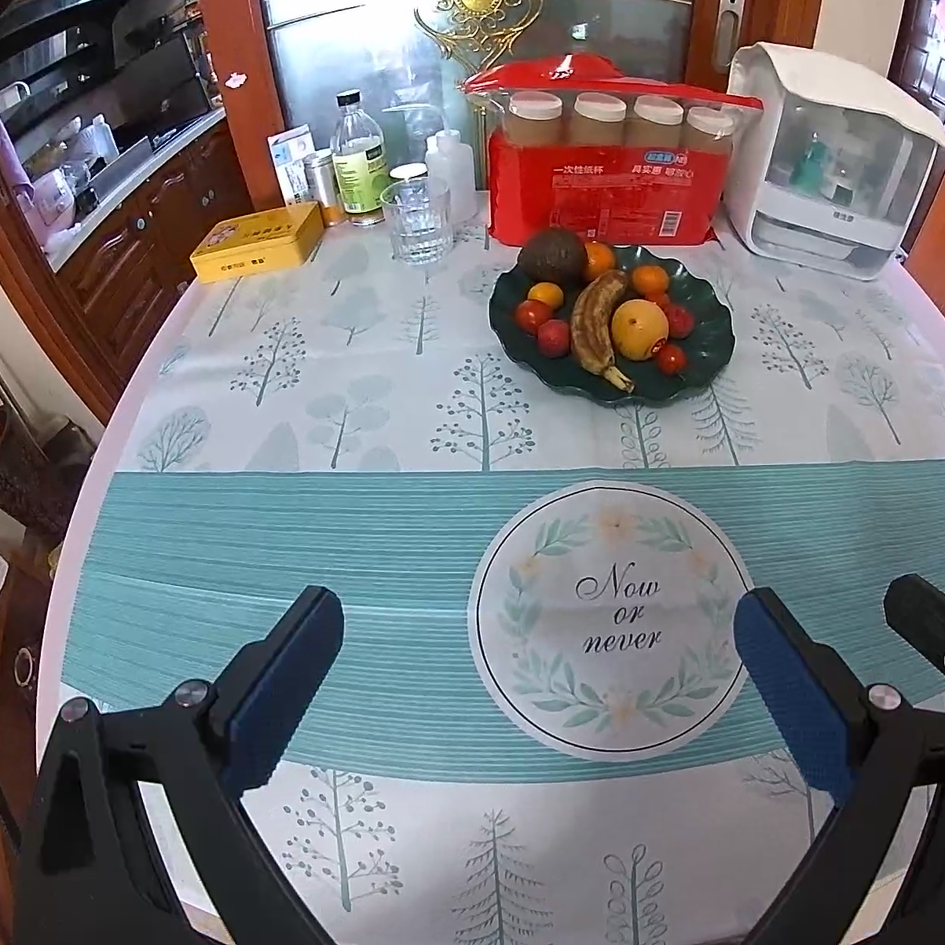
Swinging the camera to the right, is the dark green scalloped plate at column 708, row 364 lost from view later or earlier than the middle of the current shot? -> later
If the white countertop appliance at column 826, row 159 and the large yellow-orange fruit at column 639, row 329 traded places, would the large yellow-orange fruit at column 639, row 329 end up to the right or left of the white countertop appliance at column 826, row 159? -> right
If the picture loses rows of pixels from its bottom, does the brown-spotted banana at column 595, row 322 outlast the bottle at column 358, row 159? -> no
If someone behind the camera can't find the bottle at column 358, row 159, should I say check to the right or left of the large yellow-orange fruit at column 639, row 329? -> left
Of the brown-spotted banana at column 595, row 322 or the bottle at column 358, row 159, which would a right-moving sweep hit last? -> the brown-spotted banana
